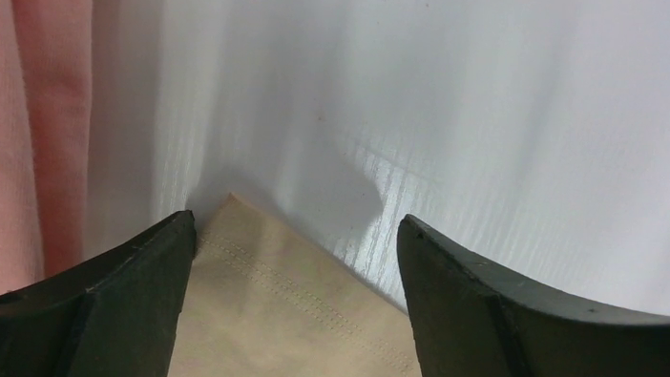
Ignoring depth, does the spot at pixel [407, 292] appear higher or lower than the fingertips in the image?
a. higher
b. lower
b. lower
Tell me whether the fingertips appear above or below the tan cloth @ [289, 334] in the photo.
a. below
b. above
b. above
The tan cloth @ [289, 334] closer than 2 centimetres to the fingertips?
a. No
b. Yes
a. No
